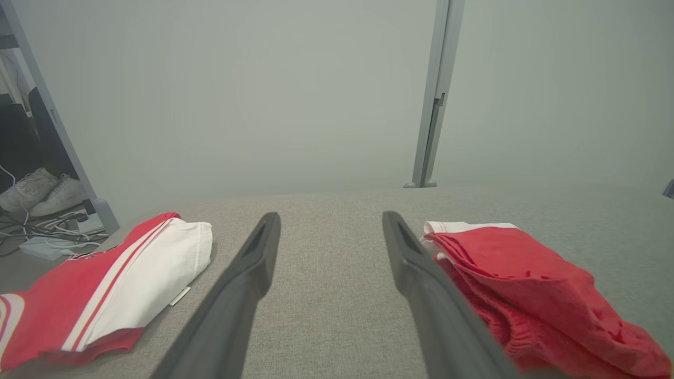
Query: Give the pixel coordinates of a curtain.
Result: not visible
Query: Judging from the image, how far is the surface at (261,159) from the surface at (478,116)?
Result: 0.641 metres
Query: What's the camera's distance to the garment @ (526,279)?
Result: 0.173 metres
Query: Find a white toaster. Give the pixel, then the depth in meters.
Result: white toaster not found
